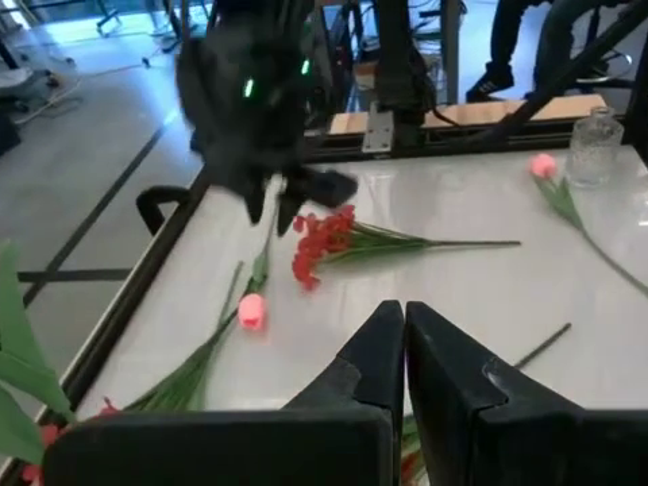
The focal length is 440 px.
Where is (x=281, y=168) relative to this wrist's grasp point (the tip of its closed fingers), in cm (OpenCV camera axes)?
(-5.8, -9.0, 30.6)

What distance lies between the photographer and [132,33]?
4353 millimetres

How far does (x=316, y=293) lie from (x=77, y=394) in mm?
288

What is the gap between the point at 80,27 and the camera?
438.6cm

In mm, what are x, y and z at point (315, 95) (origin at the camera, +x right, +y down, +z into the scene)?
(-7, -134, 400)

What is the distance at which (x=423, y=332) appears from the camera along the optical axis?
84 mm

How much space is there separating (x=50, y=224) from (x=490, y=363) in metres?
2.597

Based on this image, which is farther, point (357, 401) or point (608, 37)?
point (608, 37)

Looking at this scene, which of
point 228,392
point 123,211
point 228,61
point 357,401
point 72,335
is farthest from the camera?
point 123,211

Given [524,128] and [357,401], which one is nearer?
[357,401]

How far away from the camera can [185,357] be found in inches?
20.59

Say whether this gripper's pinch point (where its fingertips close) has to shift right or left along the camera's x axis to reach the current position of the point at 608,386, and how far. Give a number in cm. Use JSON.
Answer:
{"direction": "right", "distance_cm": 25.3}

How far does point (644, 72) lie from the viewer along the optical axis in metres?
0.587

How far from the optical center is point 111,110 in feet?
10.599

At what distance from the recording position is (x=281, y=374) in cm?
48.0

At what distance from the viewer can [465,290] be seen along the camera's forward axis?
1.679ft

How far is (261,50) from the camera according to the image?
32.5 cm

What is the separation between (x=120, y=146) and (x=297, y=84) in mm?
2723

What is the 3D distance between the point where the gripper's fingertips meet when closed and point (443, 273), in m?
0.450

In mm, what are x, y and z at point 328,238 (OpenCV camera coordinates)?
(8, -6, 583)

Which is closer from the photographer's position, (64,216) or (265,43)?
(265,43)

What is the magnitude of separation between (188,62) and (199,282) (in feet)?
1.118

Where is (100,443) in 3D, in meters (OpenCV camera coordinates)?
(-0.018, 0.016, 0.037)

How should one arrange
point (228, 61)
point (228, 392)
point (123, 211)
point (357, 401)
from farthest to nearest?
point (123, 211) > point (228, 392) > point (228, 61) > point (357, 401)

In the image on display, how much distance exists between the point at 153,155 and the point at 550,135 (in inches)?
93.42

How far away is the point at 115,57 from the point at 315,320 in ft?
13.866

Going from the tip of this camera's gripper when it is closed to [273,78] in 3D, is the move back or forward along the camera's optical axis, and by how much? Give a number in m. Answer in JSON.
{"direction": "forward", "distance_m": 0.234}
